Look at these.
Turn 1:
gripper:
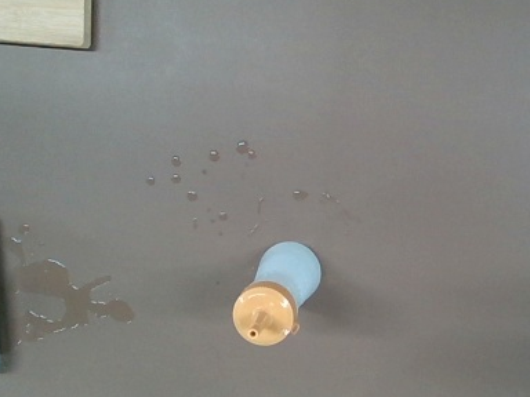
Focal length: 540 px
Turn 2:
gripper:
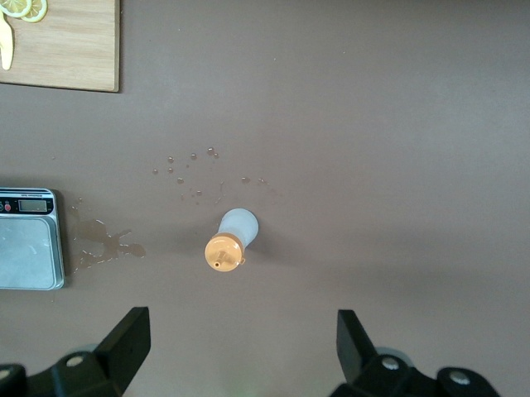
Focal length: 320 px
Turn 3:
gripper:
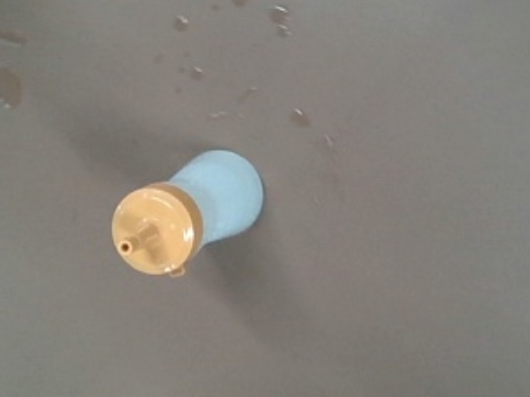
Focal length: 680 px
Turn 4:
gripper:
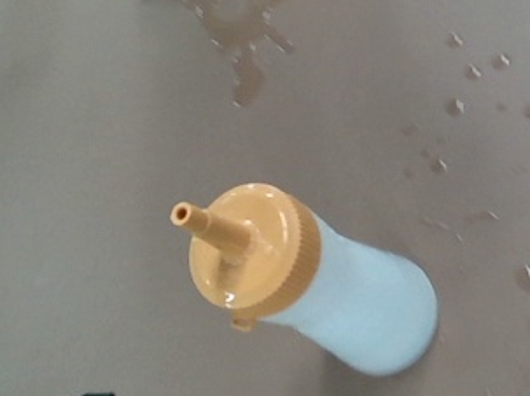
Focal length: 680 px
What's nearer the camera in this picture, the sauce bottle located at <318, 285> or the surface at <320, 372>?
The sauce bottle located at <318, 285>.
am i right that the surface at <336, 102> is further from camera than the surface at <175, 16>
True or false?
False.
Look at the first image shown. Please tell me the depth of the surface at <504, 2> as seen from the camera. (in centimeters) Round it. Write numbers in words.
Fifty-four centimetres.
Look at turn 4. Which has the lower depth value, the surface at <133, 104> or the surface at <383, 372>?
The surface at <383, 372>.
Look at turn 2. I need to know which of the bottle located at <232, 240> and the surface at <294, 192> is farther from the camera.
The surface at <294, 192>.
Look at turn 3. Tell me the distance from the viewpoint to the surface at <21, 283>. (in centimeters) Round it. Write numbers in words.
Sixty-one centimetres.
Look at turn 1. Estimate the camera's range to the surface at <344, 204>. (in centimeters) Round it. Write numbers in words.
Fifty-nine centimetres.
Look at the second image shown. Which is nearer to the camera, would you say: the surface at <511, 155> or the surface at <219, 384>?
The surface at <511, 155>.
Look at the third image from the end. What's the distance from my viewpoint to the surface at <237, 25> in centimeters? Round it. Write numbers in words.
Fifty-five centimetres.
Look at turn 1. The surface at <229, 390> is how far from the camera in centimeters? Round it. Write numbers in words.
Sixty-four centimetres.
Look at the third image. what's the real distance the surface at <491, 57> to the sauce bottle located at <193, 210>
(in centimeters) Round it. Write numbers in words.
Twenty-five centimetres.
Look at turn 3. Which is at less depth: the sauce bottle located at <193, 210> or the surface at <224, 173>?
The sauce bottle located at <193, 210>.
